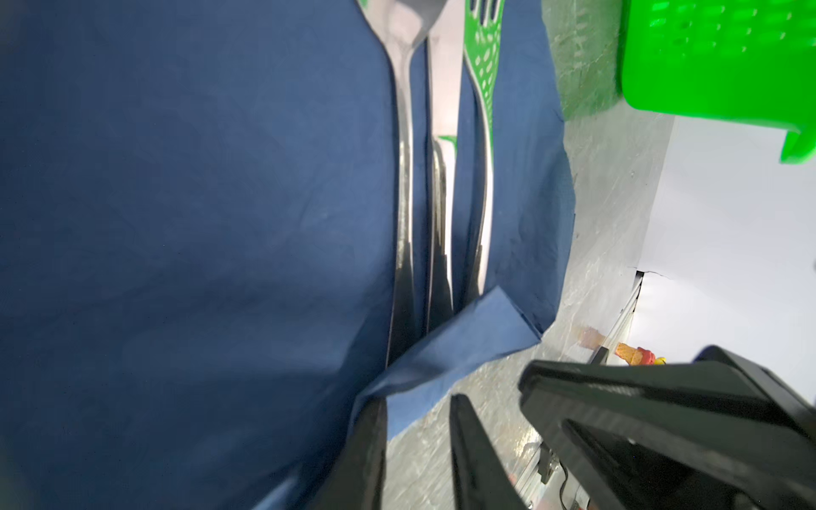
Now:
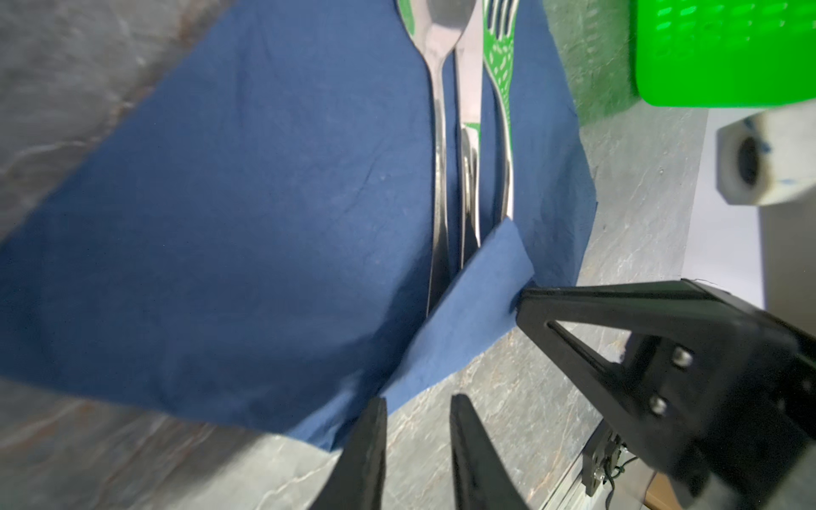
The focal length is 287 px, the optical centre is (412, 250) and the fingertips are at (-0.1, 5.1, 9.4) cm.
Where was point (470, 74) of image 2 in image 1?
[446, 71]
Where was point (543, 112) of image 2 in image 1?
[528, 118]
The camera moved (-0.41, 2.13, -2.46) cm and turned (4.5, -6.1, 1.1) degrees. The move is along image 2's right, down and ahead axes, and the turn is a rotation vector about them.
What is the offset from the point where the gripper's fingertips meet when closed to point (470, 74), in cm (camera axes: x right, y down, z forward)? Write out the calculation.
Same point in image 1: (446, 71)
Lens distortion: small, but non-square pixels can throw off triangulation
Depth ≈ 11.6 cm
Right of the camera ≈ 2.3 cm
Down from the camera ≈ -6.6 cm
Offset = (right, down, depth) − fingertips = (2.3, -6.6, 11.6) − (-0.1, 5.1, 9.4) = (2.4, -11.7, 2.2) cm
Would closing now pinch that exact spot? no
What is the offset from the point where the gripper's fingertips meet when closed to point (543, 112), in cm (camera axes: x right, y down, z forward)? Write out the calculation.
Same point in image 1: (528, 118)
Lens distortion: small, but non-square pixels can throw off triangulation
Depth ≈ 15.1 cm
Right of the camera ≈ 6.9 cm
Down from the camera ≈ -6.8 cm
Offset = (right, down, depth) − fingertips = (6.9, -6.8, 15.1) − (-0.1, 5.1, 9.4) = (7.0, -11.9, 5.7) cm
Would closing now pinch that exact spot? no
